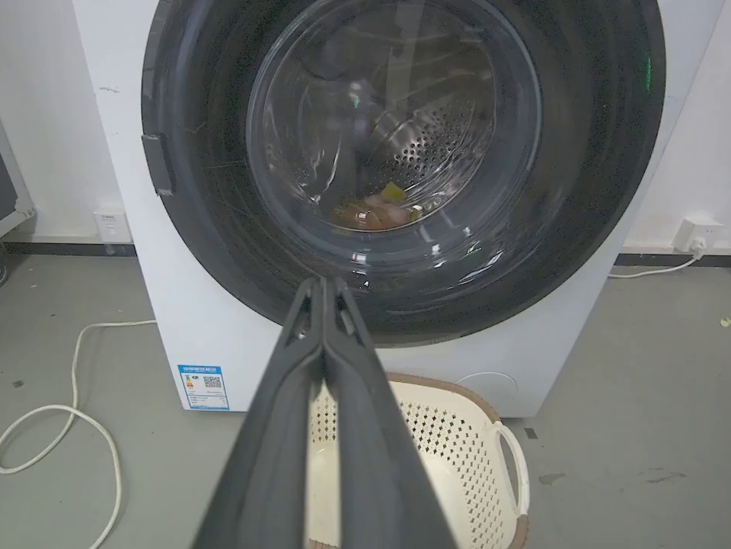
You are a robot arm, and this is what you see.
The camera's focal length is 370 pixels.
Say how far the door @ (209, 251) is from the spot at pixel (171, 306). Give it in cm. 13.9 cm.
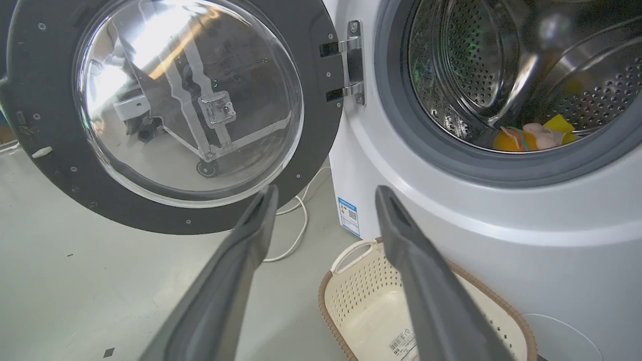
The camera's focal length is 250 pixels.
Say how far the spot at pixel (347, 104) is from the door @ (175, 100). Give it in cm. 30.3 cm.
